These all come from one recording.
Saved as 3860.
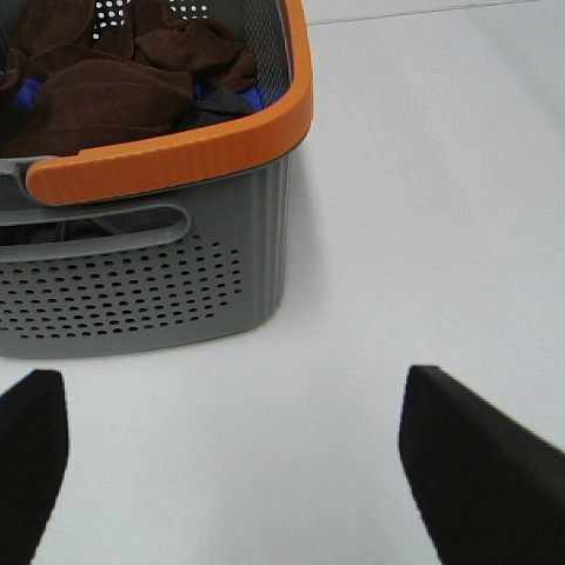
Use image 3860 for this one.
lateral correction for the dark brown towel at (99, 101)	left 0.088 m
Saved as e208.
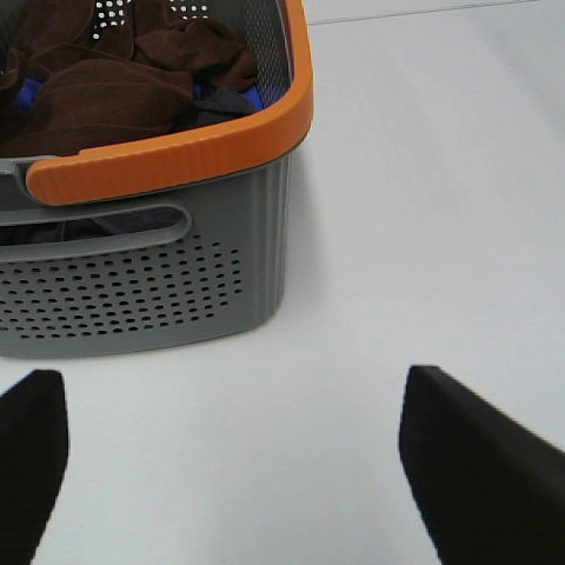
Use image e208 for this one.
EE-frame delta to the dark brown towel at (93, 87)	left 0.093 m, up 0.038 m, forward 0.327 m
